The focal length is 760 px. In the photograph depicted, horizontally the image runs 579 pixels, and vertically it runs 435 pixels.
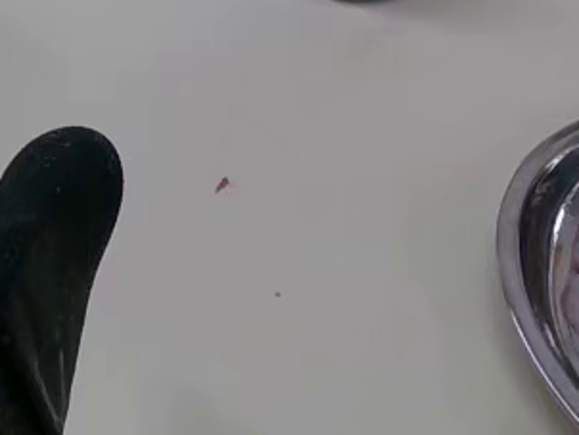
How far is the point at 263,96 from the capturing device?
26.6 centimetres

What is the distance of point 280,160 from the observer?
0.245 meters

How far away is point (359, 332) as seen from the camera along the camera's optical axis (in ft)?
0.666

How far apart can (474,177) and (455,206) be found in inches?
0.60

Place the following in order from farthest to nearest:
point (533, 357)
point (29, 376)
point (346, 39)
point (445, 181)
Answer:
point (346, 39) > point (445, 181) > point (533, 357) > point (29, 376)

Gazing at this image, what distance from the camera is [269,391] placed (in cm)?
19.1

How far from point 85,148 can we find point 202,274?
123mm

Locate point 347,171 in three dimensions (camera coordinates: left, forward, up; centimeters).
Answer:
(-1.9, 24.2, 1.5)

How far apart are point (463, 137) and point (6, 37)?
0.580ft

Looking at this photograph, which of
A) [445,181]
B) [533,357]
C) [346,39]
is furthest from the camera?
[346,39]

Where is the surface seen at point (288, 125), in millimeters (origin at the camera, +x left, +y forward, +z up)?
(0, 256, 32)

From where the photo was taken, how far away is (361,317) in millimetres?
206

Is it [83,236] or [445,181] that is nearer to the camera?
[83,236]

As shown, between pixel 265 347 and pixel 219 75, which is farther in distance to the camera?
pixel 219 75

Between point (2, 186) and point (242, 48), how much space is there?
209 mm

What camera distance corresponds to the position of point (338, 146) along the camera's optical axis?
250 millimetres

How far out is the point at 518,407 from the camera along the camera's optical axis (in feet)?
0.622

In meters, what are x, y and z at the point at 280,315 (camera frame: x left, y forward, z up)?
(0.002, 0.206, -0.026)

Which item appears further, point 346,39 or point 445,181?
point 346,39

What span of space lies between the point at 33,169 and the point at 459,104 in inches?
8.01

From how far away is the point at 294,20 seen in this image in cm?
29.9

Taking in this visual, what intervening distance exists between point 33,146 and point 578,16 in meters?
0.275

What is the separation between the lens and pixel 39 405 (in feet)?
0.247
